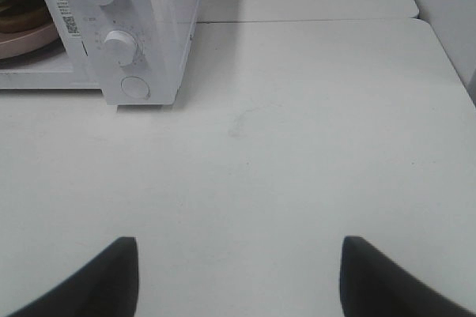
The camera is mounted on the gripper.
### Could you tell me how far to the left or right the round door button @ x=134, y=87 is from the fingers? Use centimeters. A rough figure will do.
13 to the left

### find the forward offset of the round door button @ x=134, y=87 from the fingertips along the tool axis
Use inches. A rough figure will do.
16

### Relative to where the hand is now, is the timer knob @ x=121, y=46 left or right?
left

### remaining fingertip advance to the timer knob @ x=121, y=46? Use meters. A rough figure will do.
0.37

